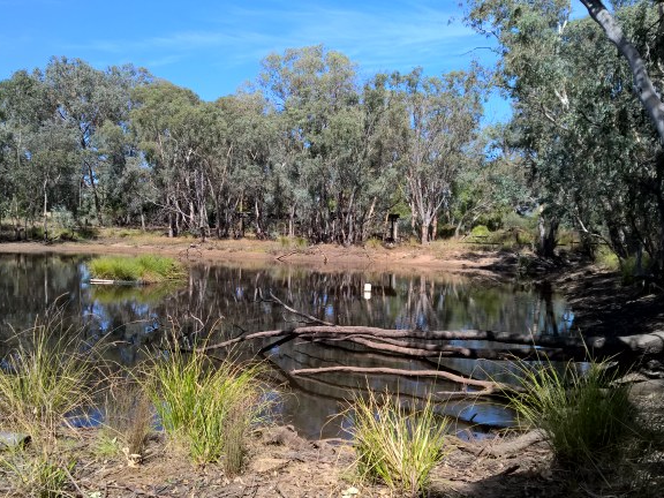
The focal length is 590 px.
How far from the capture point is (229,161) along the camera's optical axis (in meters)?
42.2

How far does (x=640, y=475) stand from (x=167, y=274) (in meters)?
20.9

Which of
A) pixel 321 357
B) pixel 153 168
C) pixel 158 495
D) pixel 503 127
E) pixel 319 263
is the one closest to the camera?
pixel 158 495

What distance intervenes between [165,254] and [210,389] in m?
33.8

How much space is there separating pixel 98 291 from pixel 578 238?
96.2 ft

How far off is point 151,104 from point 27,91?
55.3 feet

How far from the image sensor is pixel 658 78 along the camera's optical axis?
13.8 m

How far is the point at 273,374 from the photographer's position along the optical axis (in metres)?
9.38

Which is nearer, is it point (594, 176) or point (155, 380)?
point (155, 380)

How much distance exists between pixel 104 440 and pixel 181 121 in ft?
124

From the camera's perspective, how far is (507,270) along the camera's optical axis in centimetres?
3234

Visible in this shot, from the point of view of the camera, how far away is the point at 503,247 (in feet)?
125

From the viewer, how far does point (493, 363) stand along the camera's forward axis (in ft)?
32.1

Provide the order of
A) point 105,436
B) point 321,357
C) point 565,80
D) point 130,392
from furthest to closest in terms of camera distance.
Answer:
point 565,80
point 321,357
point 130,392
point 105,436

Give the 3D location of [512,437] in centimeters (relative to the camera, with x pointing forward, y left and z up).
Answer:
(547, -166, -174)

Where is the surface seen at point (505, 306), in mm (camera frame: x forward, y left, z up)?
(19024, -5567, -1830)

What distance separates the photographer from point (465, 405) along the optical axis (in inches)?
311

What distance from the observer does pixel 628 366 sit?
719 cm

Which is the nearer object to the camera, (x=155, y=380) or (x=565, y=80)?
(x=155, y=380)

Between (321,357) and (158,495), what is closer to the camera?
(158,495)

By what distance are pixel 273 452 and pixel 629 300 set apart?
1464cm

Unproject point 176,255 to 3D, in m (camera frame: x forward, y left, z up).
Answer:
(36.94, 9.59, -0.39)

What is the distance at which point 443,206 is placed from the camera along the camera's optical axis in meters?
45.1
